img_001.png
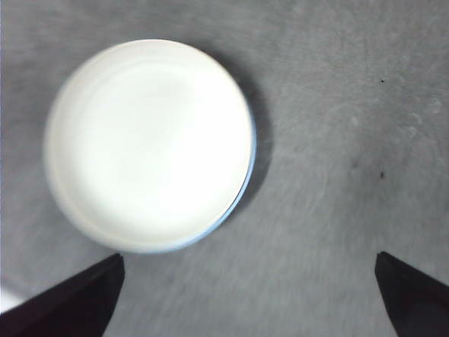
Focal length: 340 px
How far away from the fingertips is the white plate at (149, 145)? 10.1in
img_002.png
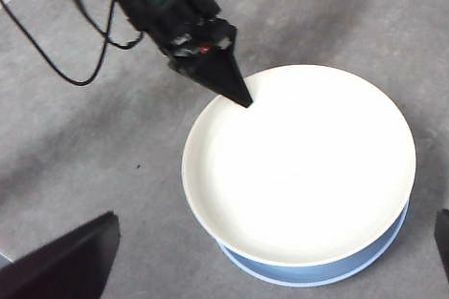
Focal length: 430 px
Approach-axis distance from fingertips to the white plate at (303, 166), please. 9.7in
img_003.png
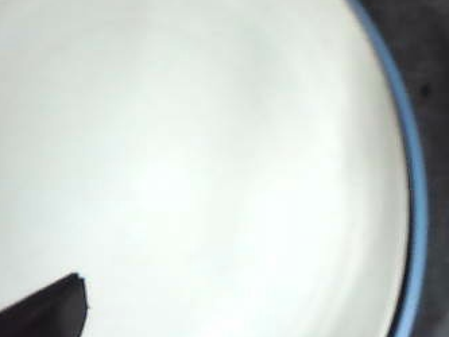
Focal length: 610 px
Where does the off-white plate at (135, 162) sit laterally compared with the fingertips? 2.5in to the left
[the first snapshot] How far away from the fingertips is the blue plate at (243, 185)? 7.2in
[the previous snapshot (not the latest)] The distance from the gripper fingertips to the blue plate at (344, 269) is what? 10.1in
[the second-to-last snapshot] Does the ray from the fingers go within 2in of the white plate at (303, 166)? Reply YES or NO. NO
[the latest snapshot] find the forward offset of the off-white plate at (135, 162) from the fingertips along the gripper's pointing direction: 3.9in
